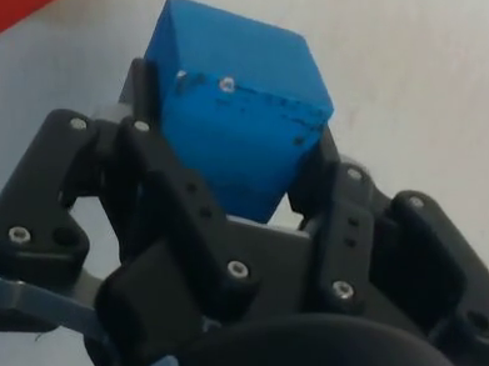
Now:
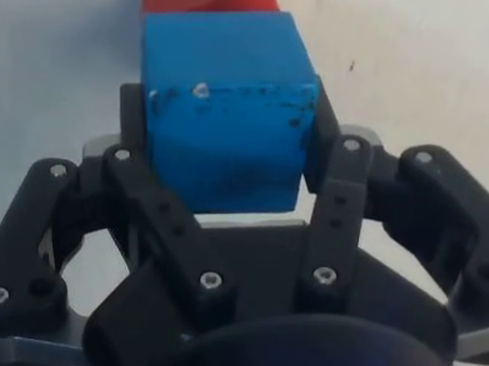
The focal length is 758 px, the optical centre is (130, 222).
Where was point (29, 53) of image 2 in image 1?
out of view
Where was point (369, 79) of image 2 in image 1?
out of view
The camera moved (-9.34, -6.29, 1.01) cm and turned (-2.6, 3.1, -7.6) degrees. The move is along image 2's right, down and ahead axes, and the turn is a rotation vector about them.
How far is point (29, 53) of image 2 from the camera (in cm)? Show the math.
Same point in image 1: out of view, so can't triangulate
Estimated depth ≈ 34.6 cm
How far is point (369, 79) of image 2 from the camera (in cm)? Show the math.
Same point in image 1: out of view, so can't triangulate
Estimated depth ≈ 35.3 cm
